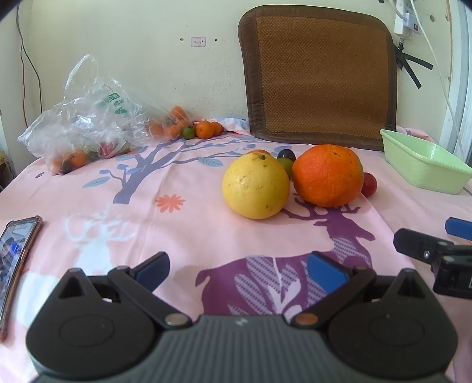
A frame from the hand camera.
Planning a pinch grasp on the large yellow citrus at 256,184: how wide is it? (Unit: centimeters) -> 6.1
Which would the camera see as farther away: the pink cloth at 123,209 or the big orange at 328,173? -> pink cloth
